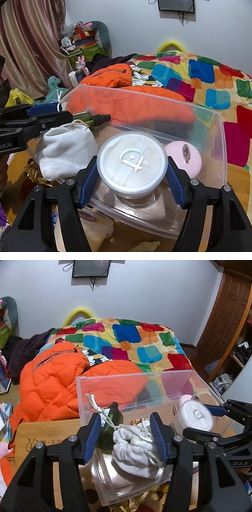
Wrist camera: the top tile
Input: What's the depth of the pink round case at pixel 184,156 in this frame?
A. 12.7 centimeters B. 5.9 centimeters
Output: A
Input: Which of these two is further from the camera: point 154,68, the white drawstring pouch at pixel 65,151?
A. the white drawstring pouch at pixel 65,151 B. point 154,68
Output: B
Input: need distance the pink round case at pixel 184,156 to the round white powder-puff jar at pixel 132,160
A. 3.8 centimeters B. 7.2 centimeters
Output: B
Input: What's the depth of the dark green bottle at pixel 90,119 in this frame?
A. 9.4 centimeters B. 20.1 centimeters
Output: B
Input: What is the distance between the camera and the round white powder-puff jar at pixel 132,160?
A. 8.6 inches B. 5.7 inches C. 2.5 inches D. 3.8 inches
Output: D
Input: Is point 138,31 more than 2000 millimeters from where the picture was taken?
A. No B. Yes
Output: A
